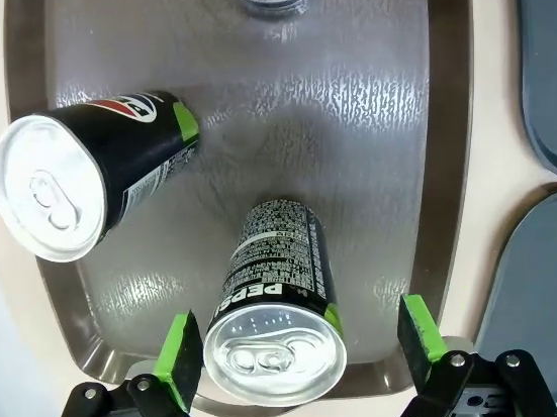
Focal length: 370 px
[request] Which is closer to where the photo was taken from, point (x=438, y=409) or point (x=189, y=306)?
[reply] point (x=438, y=409)
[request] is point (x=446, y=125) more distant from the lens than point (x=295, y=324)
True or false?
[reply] true
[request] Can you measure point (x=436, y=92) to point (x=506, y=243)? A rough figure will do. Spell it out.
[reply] thirteen centimetres
